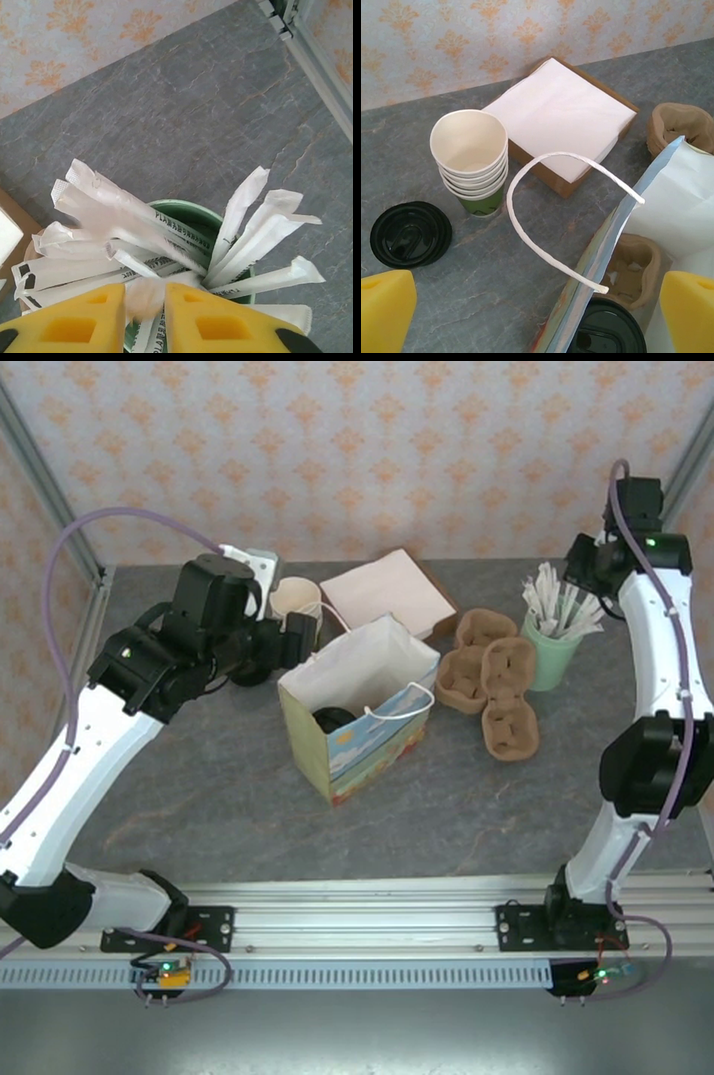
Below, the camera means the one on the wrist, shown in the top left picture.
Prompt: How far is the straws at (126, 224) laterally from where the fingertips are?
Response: 1.0 cm to the left

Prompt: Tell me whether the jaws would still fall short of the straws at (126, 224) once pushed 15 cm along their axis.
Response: No

